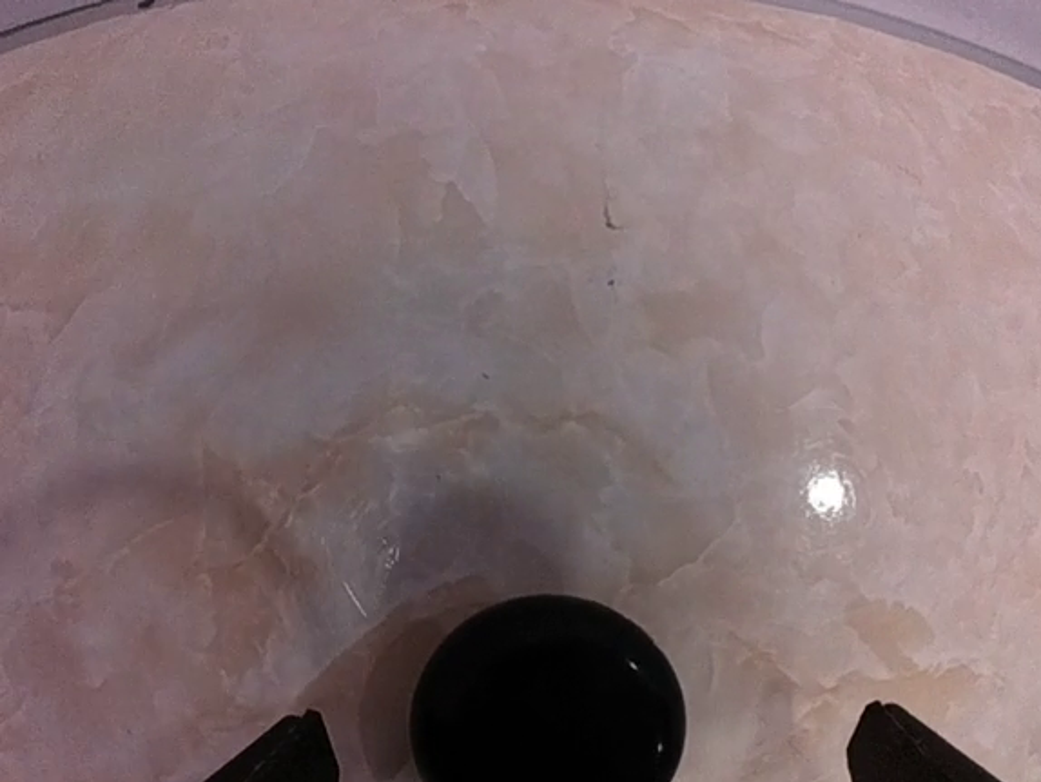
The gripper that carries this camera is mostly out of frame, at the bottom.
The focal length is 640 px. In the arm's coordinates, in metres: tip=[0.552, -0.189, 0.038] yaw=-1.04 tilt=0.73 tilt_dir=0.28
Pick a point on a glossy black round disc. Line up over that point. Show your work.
Glossy black round disc: pixel (546, 706)
Going straight down, the gripper lands at: (584, 747)
Gap right in the picture ~ -0.006 m
Gap up in the picture ~ 0.007 m
Picture right, in the arm's axes = (cos(yaw), sin(yaw)) = (cos(-1.04), sin(-1.04)) = (0.506, -0.862)
Picture up, in the arm's axes = (-sin(yaw), cos(yaw)) = (0.862, 0.506)
Move = gap right * picture right + gap up * picture up = -0.006 * (0.506, -0.862) + 0.007 * (0.862, 0.506) = (0.003, 0.009) m
New position = tip + move = (0.552, -0.189) + (0.003, 0.009) = (0.555, -0.180) m
Distance to move = sqrt(0.003**2 + 0.009**2) = 0.009 m
Lined up to begin with (within 0.02 m)? 0.009 < 0.02, so yes
